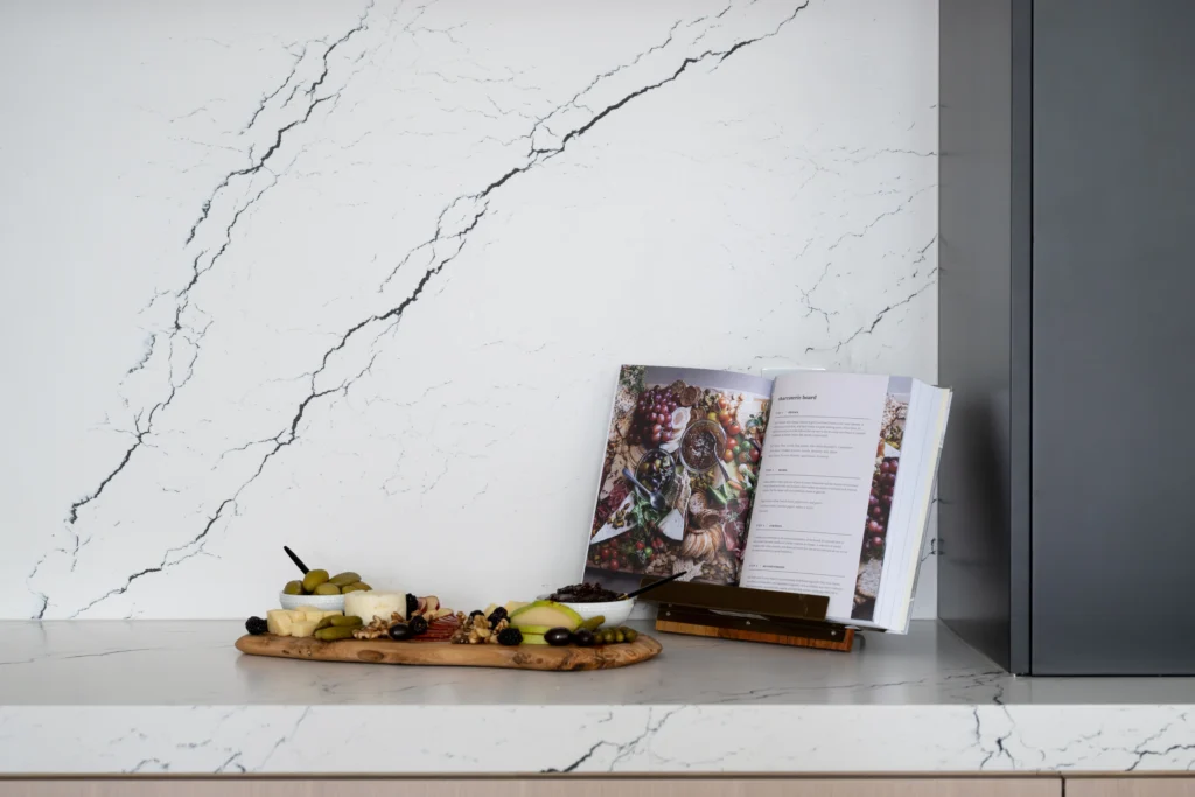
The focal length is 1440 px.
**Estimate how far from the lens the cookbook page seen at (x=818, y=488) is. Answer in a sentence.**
The cookbook page seen at (x=818, y=488) has a depth from the camera of 161.8 centimeters.

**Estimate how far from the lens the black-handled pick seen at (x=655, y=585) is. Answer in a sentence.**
The black-handled pick seen at (x=655, y=585) has a depth from the camera of 161.9 centimeters.

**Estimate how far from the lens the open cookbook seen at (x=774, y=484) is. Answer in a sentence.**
The open cookbook seen at (x=774, y=484) has a depth from the camera of 165.7 centimeters.

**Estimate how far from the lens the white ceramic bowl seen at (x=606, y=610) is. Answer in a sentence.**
The white ceramic bowl seen at (x=606, y=610) has a depth from the camera of 159.3 centimeters.

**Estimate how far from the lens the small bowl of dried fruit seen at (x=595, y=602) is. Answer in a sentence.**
The small bowl of dried fruit seen at (x=595, y=602) has a depth from the camera of 159.5 centimeters.

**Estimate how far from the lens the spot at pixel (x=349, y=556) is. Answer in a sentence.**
The spot at pixel (x=349, y=556) has a depth from the camera of 177.4 centimeters.

